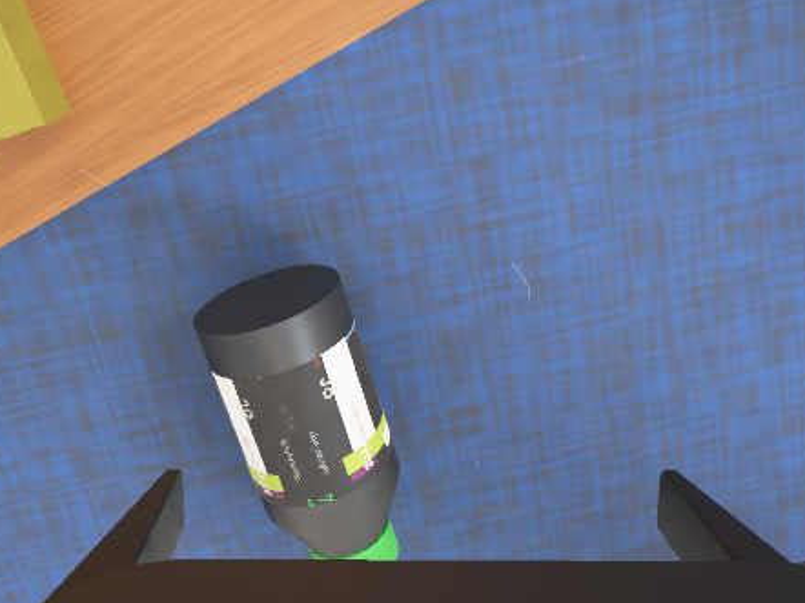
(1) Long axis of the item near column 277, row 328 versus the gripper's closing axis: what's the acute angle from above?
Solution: 74 deg
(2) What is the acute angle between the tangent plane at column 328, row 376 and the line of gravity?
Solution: 57 deg
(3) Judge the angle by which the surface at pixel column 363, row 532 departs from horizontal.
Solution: 36 deg
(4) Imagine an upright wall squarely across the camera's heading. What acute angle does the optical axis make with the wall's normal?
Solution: 67 deg
